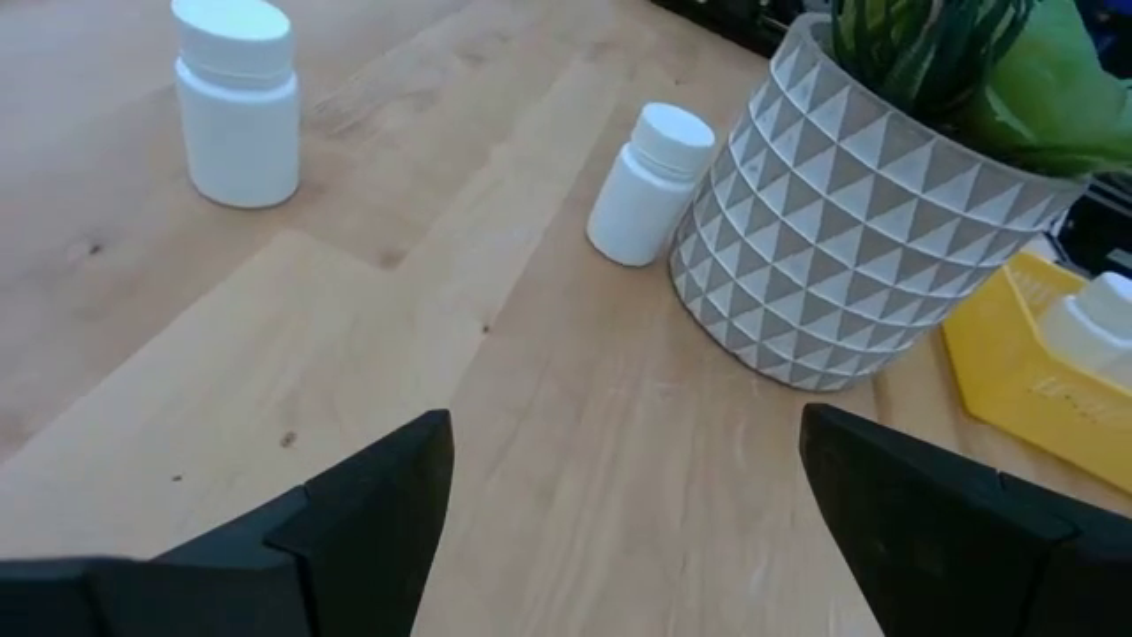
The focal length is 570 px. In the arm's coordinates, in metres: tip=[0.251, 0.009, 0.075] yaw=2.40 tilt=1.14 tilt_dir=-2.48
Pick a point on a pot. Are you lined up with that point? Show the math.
Pot: at (849, 230)
Where the gripper would land if lowered straight down: (499, 581)
Error right in the image ≈ 0.103 m
Error up in the image ≈ 0.113 m
Image right, in the arm's axes = (cos(yaw), sin(yaw)) = (cos(2.40), sin(2.40)) = (-0.737, 0.675)
Image up, in the arm's axes = (-sin(yaw), cos(yaw)) = (-0.675, -0.737)
Move = error right * image right + error up * image up = 0.103 * (-0.737, 0.675) + 0.113 * (-0.675, -0.737) = (-0.152, -0.014) m
Target = tip + move = (0.251, 0.009) + (-0.152, -0.014) = (0.099, -0.005) m
Length of the move = sqrt((-0.152)^2 + (-0.014)^2) = 0.153 m
Lined up (within 0.02 m)? 0.153 >= 0.02, so no
